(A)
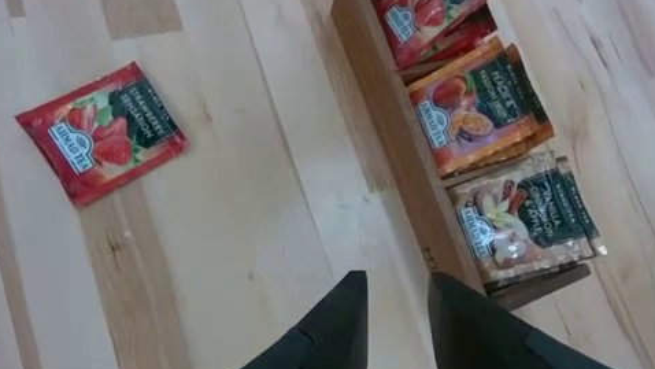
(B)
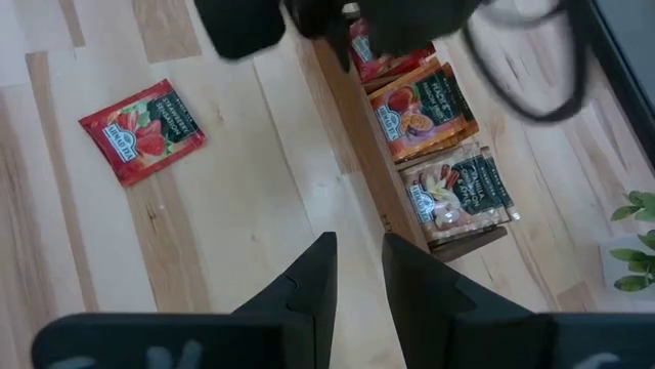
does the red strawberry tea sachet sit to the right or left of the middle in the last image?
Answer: left
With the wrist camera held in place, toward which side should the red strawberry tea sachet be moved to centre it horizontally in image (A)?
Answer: right
